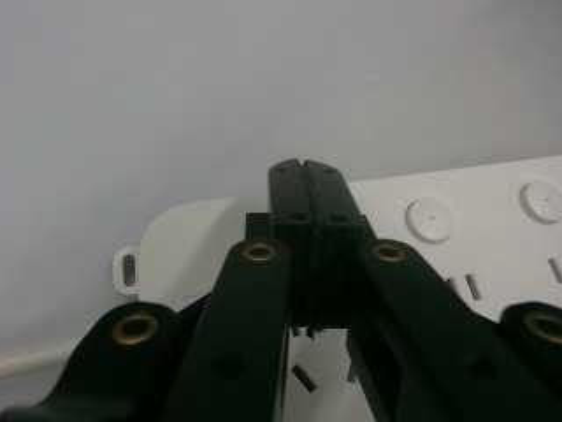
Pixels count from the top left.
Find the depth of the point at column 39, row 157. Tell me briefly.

The point at column 39, row 157 appears at a camera distance of 15 centimetres.

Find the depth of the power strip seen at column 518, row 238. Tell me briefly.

The power strip seen at column 518, row 238 appears at a camera distance of 12 centimetres.

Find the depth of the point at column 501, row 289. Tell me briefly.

The point at column 501, row 289 appears at a camera distance of 11 centimetres.

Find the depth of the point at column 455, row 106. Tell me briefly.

The point at column 455, row 106 appears at a camera distance of 18 centimetres.

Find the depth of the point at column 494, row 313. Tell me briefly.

The point at column 494, row 313 appears at a camera distance of 11 centimetres.

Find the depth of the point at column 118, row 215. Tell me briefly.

The point at column 118, row 215 appears at a camera distance of 14 centimetres.

